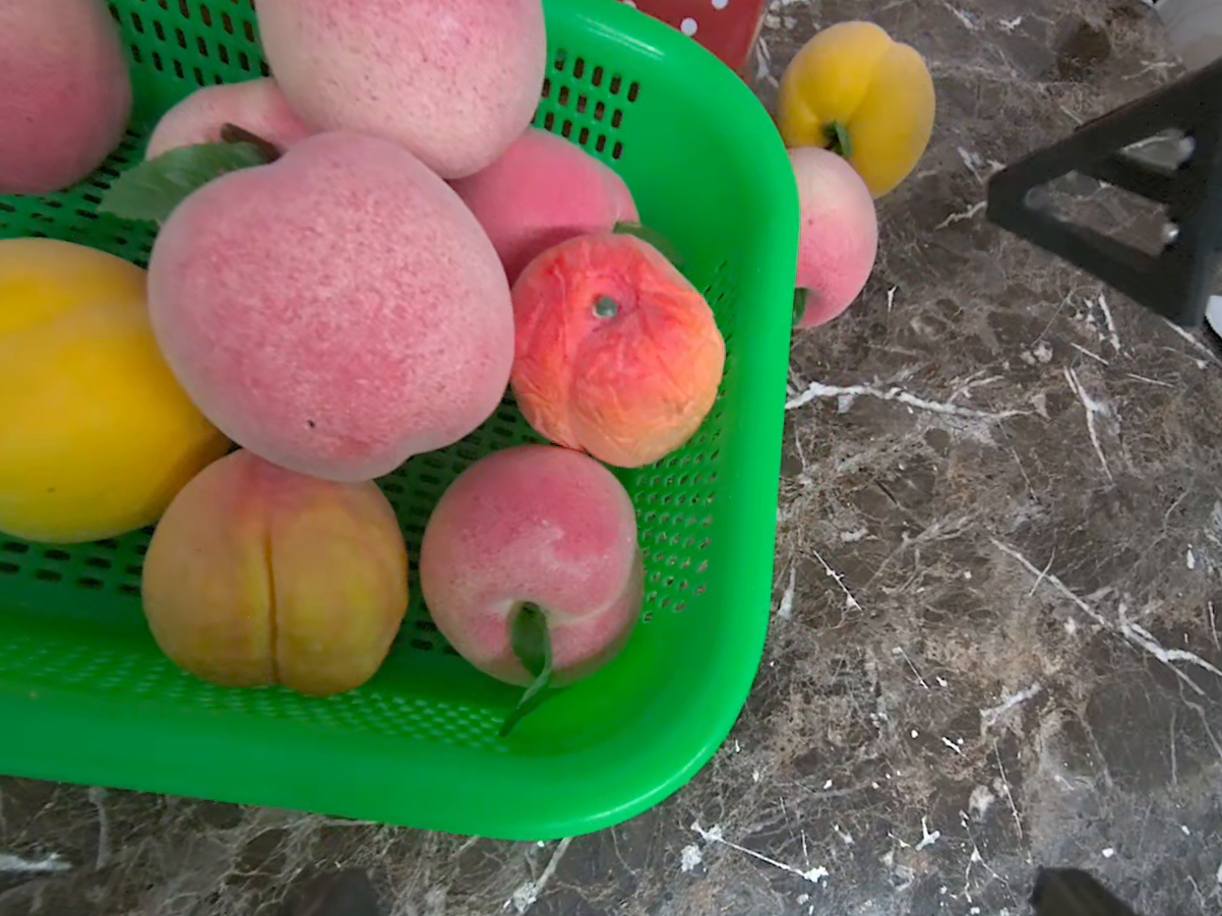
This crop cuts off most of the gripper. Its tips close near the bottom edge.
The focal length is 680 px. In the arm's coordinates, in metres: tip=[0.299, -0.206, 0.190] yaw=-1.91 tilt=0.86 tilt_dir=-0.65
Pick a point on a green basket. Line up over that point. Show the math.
Green basket: at (6, 691)
Going straight down, the gripper lands at: (584, 845)
Gap right in the picture ≈ -0.125 m
Gap up in the picture ≈ 0.031 m
Picture right, in the arm's axes = (cos(yaw), sin(yaw)) = (cos(-1.91), sin(-1.91)) = (-0.333, -0.943)
Picture up, in the arm's axes = (-sin(yaw), cos(yaw)) = (0.943, -0.333)
Move = gap right * picture right + gap up * picture up = -0.125 * (-0.333, -0.943) + 0.031 * (0.943, -0.333) = (0.071, 0.108) m
Target = tip + move = (0.299, -0.206) + (0.071, 0.108) = (0.370, -0.098) m
Length of the move = sqrt(0.071^2 + 0.108^2) = 0.129 m
Lined up already (within 0.02 m)? 0.129 >= 0.02, so no
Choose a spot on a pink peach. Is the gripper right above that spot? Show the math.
Pink peach: at (528, 535)
Going straight down, the gripper lands at: (584, 845)
Gap right in the picture ≈ -0.019 m
Gap up in the picture ≈ 0.079 m
Picture right, in the arm's axes = (cos(yaw), sin(yaw)) = (cos(-1.91), sin(-1.91)) = (-0.333, -0.943)
Picture up, in the arm's axes = (-sin(yaw), cos(yaw)) = (0.943, -0.333)
Move = gap right * picture right + gap up * picture up = -0.019 * (-0.333, -0.943) + 0.079 * (0.943, -0.333) = (0.081, -0.008) m
Target = tip + move = (0.299, -0.206) + (0.081, -0.008) = (0.380, -0.214) m
Length of the move = sqrt(0.081^2 + (-0.008)^2) = 0.081 m
Lined up (within 0.02 m)? 0.081 >= 0.02, so no
